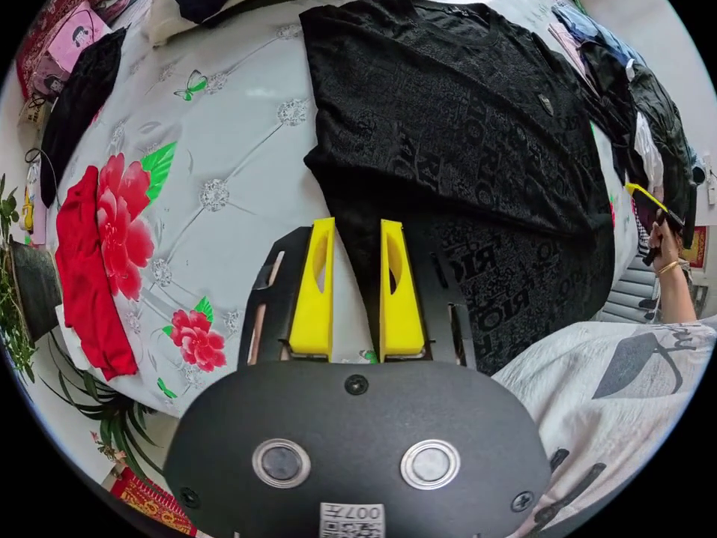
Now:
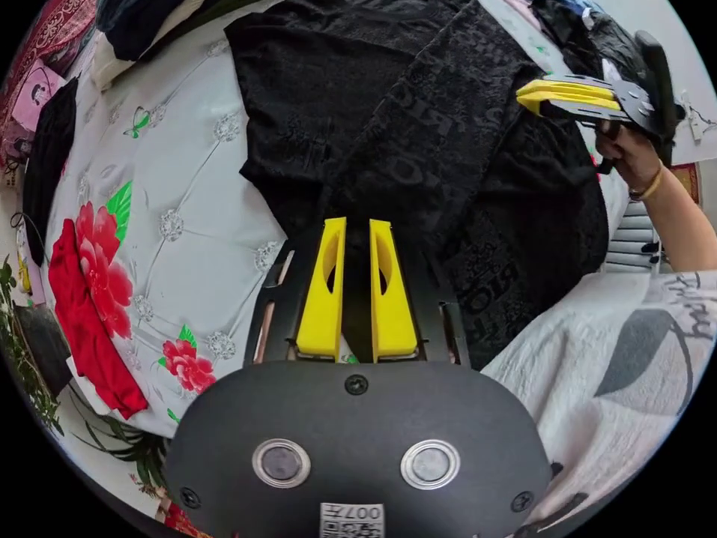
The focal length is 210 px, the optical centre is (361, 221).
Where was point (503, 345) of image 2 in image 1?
[505, 363]
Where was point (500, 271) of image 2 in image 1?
[513, 295]
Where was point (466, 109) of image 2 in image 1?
[515, 140]
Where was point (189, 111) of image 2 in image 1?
[253, 85]
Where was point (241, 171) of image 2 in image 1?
[305, 158]
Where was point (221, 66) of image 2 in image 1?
[291, 50]
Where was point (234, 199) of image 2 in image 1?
[291, 183]
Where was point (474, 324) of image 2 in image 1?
[483, 339]
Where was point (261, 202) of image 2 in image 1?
[318, 192]
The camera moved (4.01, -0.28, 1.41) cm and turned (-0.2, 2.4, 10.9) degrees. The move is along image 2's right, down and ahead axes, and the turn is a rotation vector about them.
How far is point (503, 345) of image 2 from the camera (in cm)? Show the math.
Same point in image 1: (505, 363)
Lens distortion: too large to triangulate
Depth by eye ~ 21.2 cm
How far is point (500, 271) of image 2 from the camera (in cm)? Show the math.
Same point in image 1: (513, 295)
Lens distortion: too large to triangulate
Depth by eye ~ 22.3 cm
